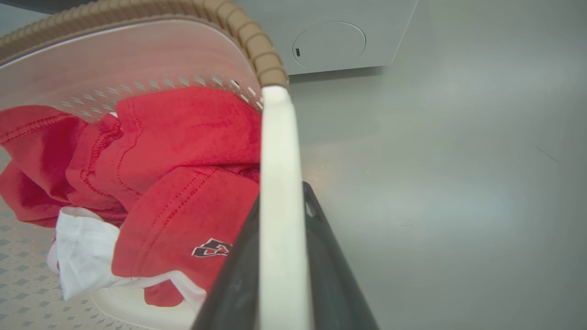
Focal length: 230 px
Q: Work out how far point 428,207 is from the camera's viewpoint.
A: 250 millimetres
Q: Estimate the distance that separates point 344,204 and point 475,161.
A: 158 millimetres
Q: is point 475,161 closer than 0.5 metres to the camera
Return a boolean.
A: true
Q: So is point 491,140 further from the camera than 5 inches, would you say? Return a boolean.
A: true
